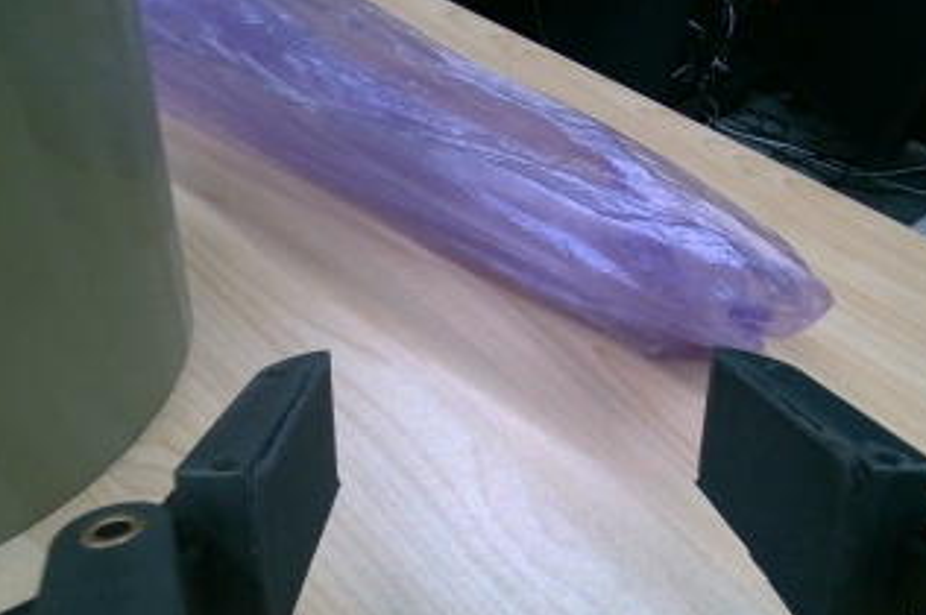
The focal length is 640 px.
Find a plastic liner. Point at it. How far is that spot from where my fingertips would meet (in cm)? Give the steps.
Where the fingertips would meet: pixel (512, 380), depth: about 11.2 cm
Plastic liner: pixel (291, 71), depth: about 26.0 cm
Ahead = object depth - fingertip depth = 26.0 - 11.2 = 14.8 cm
Right of the fingertips: about -7.8 cm
Down from the fingertips: about -11.8 cm
Straight-line distance = sqrt(ahead^2 + right^2 + down^2) = sqrt(14.8^2 + (-7.8)^2 + (-11.8)^2) = 20.5 cm
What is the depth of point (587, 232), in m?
0.212
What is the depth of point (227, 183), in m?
0.274
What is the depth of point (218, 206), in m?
0.263
